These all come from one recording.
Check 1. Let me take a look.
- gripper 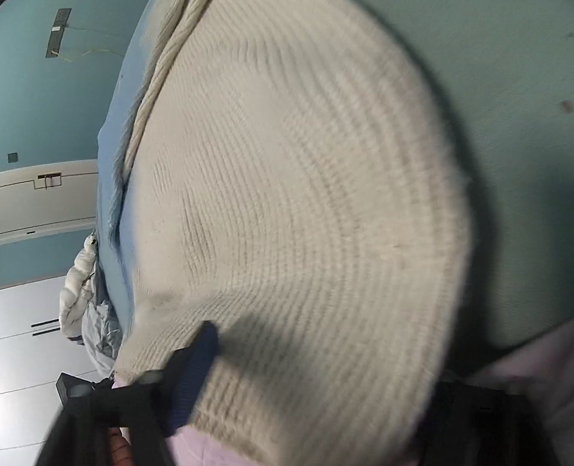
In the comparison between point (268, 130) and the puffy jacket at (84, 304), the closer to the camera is point (268, 130).
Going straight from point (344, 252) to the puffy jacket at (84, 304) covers 108.1 cm.
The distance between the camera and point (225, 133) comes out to 14.1 cm.
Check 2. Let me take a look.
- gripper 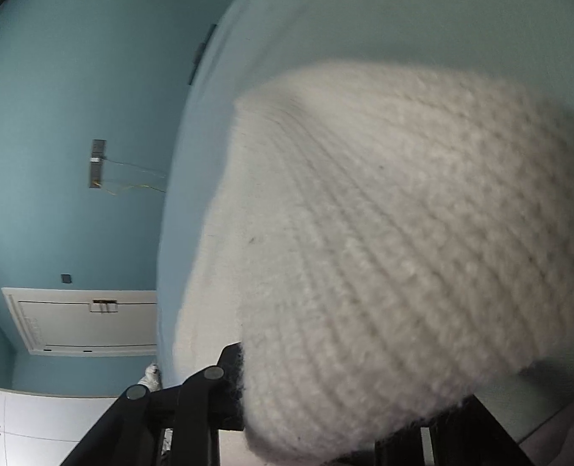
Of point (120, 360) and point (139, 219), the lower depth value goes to point (139, 219).
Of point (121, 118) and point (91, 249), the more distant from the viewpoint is point (91, 249).
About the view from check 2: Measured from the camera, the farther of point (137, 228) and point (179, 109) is point (137, 228).
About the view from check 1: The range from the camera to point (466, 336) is 7.2 cm.
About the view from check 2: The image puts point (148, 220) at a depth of 158.5 cm.
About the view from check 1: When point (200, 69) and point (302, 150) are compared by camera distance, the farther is point (200, 69).
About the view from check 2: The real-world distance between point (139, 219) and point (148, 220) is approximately 6.9 cm.
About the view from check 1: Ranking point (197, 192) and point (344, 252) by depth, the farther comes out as point (197, 192).
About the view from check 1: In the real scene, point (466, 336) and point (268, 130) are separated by 12.1 cm, point to point.
